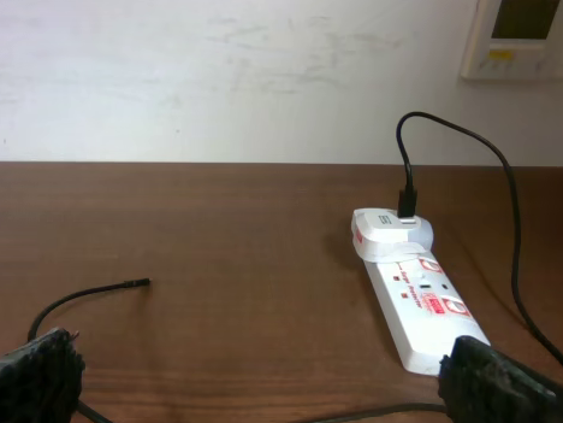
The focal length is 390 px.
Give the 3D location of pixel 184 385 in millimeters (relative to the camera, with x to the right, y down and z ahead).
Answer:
(-69, 123, 275)

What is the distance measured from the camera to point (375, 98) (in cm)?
59.0

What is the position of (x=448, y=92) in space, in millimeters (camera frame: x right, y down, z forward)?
(250, -179, 594)

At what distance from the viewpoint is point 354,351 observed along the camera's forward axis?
0.310 m

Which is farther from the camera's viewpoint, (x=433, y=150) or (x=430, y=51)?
(x=433, y=150)

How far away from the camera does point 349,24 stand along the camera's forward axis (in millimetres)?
534

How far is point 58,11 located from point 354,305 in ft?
1.696

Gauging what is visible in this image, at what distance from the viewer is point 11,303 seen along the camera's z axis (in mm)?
332

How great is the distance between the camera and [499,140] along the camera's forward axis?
64.3cm

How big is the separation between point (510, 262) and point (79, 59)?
1.956ft

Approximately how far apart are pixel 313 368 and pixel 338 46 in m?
0.434

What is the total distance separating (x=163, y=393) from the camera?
0.268 meters

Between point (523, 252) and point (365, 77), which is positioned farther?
point (365, 77)

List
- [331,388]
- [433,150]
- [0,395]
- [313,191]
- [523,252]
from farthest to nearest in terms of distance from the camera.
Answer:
[433,150], [313,191], [523,252], [331,388], [0,395]

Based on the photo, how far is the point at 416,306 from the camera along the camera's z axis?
0.320 m

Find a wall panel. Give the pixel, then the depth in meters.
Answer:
(528, 31), 0.546 meters

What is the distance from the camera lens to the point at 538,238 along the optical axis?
0.474 m

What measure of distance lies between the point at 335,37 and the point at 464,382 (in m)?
0.532
